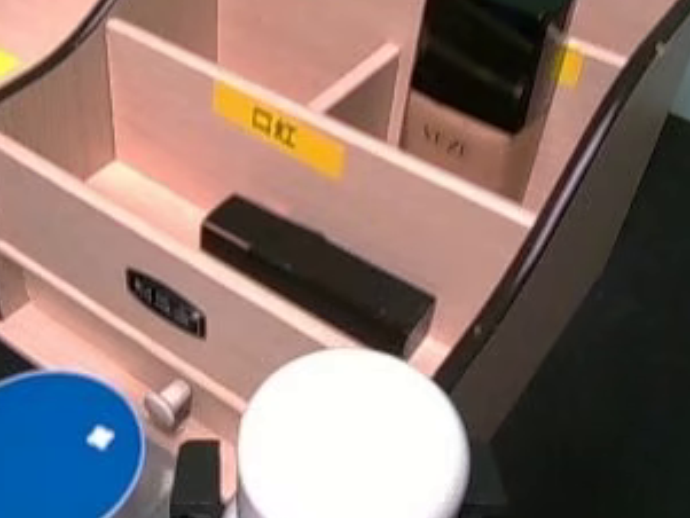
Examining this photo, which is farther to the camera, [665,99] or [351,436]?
[665,99]

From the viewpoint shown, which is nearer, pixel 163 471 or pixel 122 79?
pixel 163 471

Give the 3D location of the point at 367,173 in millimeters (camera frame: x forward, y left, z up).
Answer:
(264, -6, 25)

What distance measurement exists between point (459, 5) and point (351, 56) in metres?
0.077

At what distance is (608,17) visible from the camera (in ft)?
1.033

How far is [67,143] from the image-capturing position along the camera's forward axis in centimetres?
30.8

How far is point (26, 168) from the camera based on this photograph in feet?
0.862

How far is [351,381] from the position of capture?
0.143 metres

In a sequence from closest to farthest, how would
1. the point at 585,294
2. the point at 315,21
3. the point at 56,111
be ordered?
the point at 56,111 → the point at 315,21 → the point at 585,294

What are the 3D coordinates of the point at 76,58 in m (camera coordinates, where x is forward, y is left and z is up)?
(0.292, 0.089, 0.067)

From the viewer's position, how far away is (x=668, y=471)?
0.315 m

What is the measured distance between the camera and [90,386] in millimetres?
251

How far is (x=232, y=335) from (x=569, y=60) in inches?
5.11

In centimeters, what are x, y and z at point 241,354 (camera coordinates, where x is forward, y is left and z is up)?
(25.1, 2.9, -2.6)

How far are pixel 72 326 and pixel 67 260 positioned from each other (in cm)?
4.6

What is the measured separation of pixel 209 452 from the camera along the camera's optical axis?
0.516ft

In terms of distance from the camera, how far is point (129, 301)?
273mm

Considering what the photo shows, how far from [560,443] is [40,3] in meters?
0.253

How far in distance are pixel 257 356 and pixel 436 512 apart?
0.407 ft

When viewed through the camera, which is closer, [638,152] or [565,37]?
[565,37]

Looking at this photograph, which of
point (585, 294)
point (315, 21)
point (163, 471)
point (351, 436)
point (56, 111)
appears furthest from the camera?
point (585, 294)

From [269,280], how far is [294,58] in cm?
10.0

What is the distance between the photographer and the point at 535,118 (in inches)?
10.80
